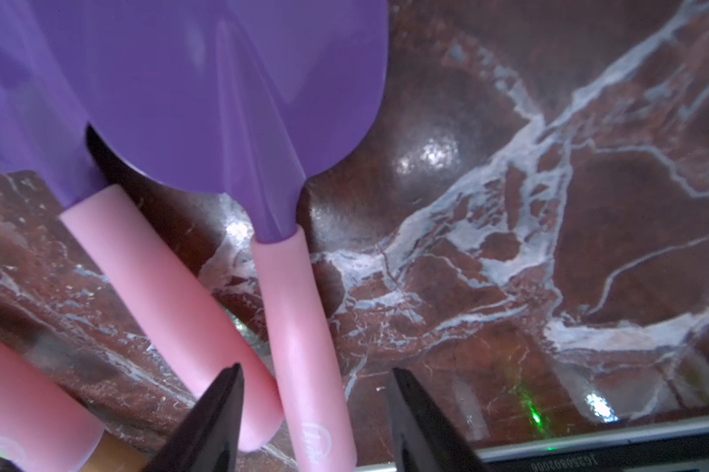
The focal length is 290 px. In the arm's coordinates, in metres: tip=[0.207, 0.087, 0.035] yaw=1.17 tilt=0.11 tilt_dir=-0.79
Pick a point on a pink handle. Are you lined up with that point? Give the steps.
Pink handle: at (297, 312)
Going straight down, the gripper lands at: (315, 363)
Offset right in the picture ~ -0.006 m
Offset up in the picture ~ 0.018 m
Picture right, in the arm's axes = (cos(yaw), sin(yaw)) = (cos(1.17), sin(1.17)) = (0.390, 0.921)
Picture up, in the arm's axes = (-sin(yaw), cos(yaw)) = (-0.921, 0.390)
Move = offset right * picture right + offset up * picture up = -0.006 * (0.390, 0.921) + 0.018 * (-0.921, 0.390) = (-0.019, 0.001) m
Target = tip + move = (0.207, 0.087) + (-0.019, 0.001) = (0.188, 0.088) m
Length of the move = sqrt((-0.019)**2 + 0.001**2) = 0.019 m
Lined up (within 0.02 m)? 0.019 < 0.02, so yes
